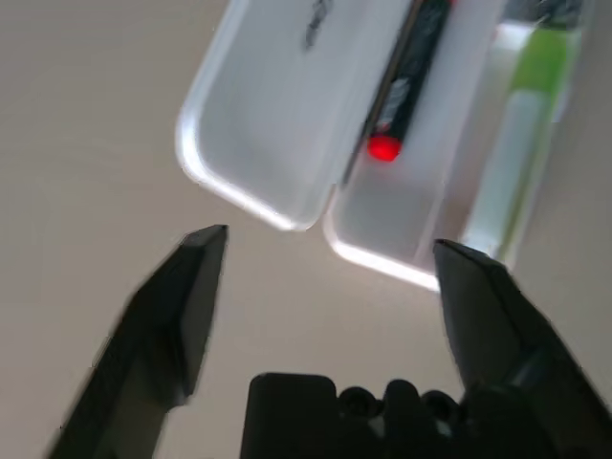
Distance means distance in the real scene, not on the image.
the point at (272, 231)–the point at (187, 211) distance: 0.056 m
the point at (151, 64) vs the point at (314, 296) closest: the point at (314, 296)
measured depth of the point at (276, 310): 0.199 m
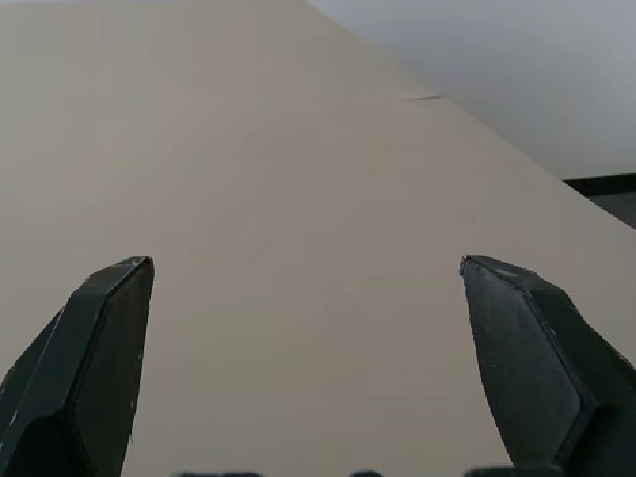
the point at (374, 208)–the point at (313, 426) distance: 0.162 m
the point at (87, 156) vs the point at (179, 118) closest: the point at (87, 156)
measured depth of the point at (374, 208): 0.321 m
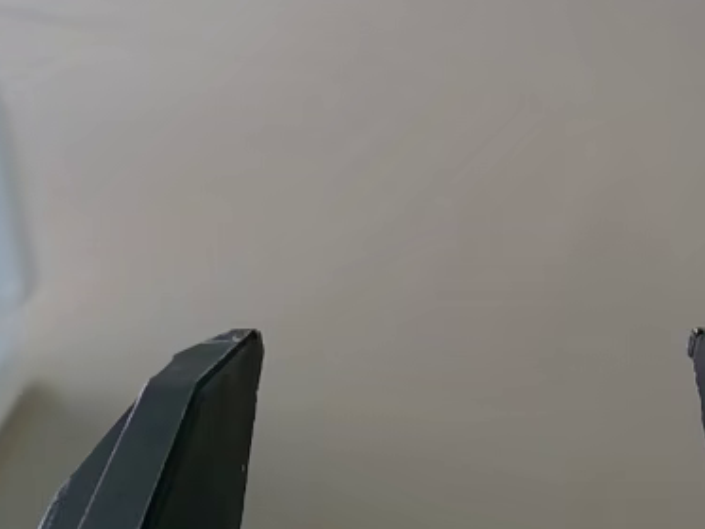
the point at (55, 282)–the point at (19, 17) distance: 0.399 m
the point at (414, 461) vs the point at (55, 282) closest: the point at (414, 461)
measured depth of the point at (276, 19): 0.618 m
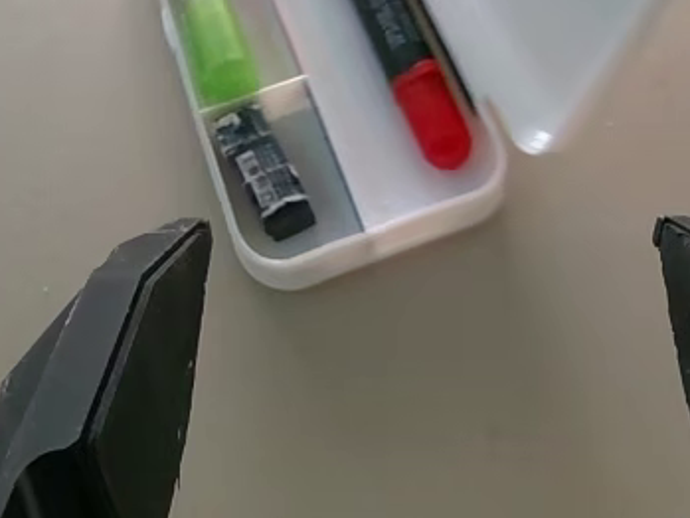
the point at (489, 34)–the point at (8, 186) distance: 0.167 m
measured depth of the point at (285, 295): 0.241 m
